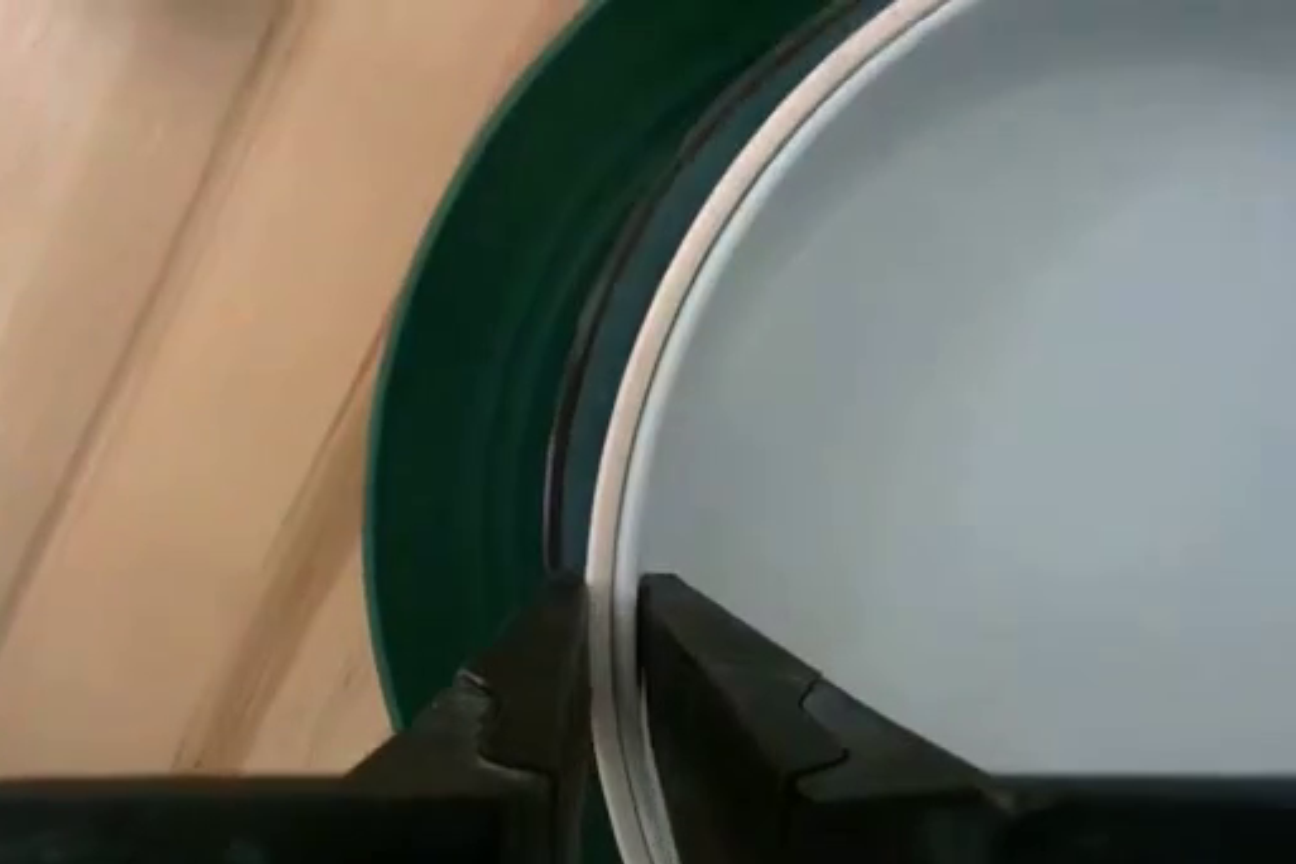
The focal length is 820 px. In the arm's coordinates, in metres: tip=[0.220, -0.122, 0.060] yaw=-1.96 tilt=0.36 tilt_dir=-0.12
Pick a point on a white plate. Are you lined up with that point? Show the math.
White plate: at (989, 380)
Spot straight below the gripper: (619, 547)
Gap right in the picture ≈ 0.058 m
Gap up in the picture ≈ 0.032 m
Picture right, in the arm's axes = (cos(yaw), sin(yaw)) = (cos(-1.96), sin(-1.96)) = (-0.379, -0.925)
Picture up, in the arm's axes = (-sin(yaw), cos(yaw)) = (0.925, -0.379)
Move = gap right * picture right + gap up * picture up = 0.058 * (-0.379, -0.925) + 0.032 * (0.925, -0.379) = (0.008, -0.066) m
Target = tip + move = (0.220, -0.122) + (0.008, -0.066) = (0.228, -0.188) m
Distance to move = sqrt(0.008^2 + (-0.066)^2) = 0.066 m
Lined up (within 0.02 m)? 0.066 >= 0.02, so no
